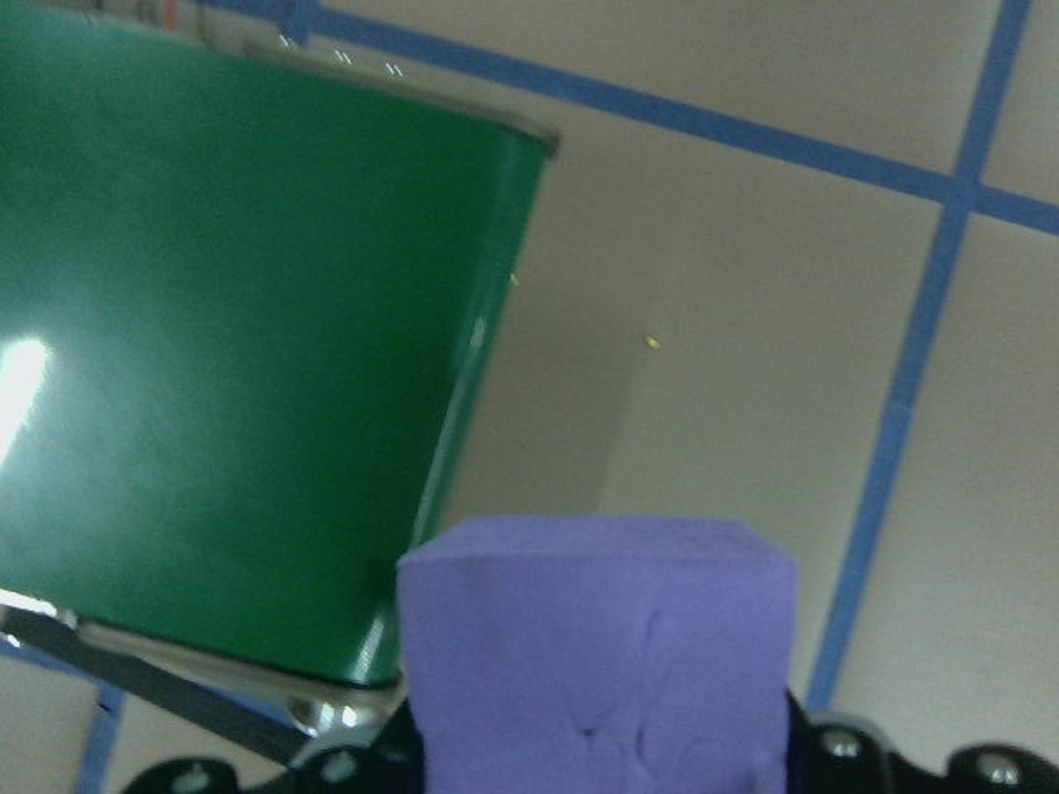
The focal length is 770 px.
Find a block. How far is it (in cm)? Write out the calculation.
Pixel: (599, 654)
Edge pixels: (404, 655), (790, 655)
Size in the image = 790 − 404 = 386 px
True size ≈ 5.5 cm
Distance from the camera = focal length × true size / size in the image = 770 × 5.5 / 386 = 11.0 cm
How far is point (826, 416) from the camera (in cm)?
26.7
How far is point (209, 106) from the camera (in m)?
0.198
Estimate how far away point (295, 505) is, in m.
0.199
